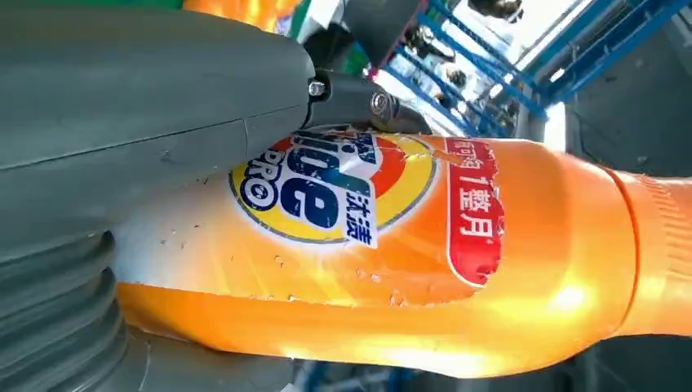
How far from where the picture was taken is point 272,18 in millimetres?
534

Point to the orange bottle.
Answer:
(409, 269)
